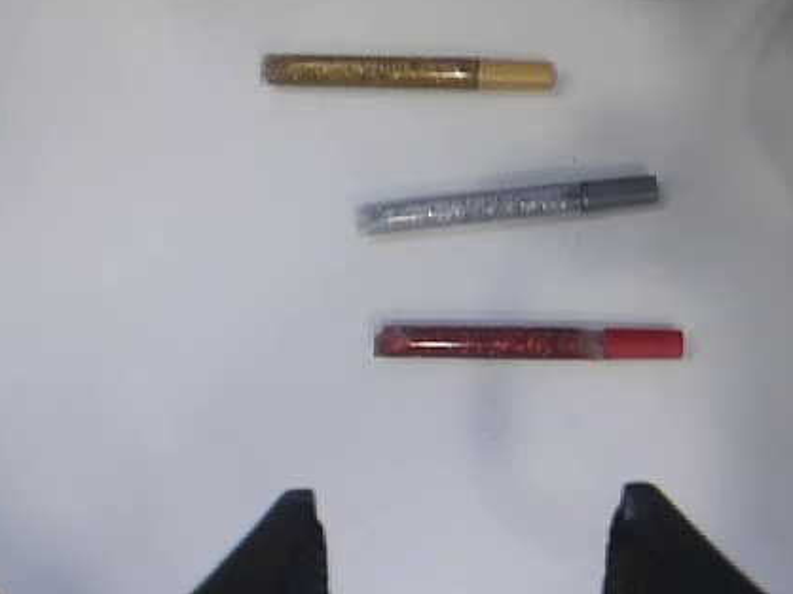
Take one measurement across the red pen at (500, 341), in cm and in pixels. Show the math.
Actual size ≈ 13.2 cm
Opposite edges: (374, 339), (685, 344)
Size in pixels = √((685 − 374)² + (344 − 339)²) = 311 px
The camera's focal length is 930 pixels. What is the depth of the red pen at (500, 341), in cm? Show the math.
Distance = focal length × actual size / size in pixels = 930 × 13.2 / 311 = 39.5 cm
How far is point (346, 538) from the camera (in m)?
0.401
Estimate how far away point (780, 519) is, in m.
0.382
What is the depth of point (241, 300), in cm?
41.9
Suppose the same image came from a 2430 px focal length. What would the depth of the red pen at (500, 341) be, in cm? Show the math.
Distance = focal length × actual size / size in pixels = 2430 × 13.2 / 311 = 103.1 cm
